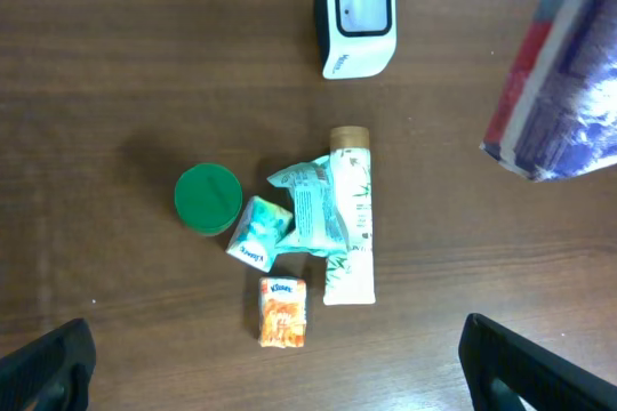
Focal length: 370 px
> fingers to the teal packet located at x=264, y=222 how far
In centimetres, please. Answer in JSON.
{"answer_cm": 32.5}
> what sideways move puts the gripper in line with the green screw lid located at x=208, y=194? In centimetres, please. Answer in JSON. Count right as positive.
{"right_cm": -7.0}
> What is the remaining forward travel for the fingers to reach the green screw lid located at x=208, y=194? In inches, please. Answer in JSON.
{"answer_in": 10.2}
